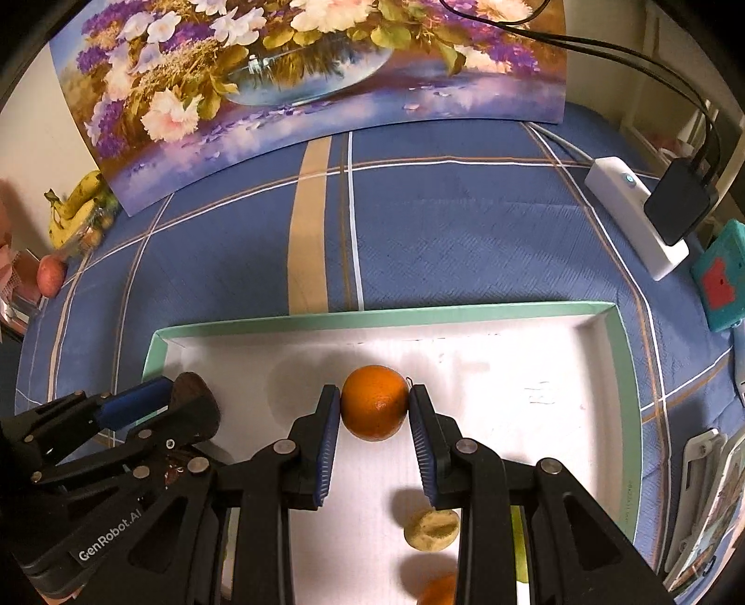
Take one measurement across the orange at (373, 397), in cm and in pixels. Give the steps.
Actual size ≈ 3.4 cm
Edge pixels: (372, 441), (375, 365)
Size in the image = √((375 − 372)² + (441 − 365)²) = 76 px
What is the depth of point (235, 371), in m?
0.165
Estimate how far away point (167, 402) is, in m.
0.139
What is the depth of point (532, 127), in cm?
22.4
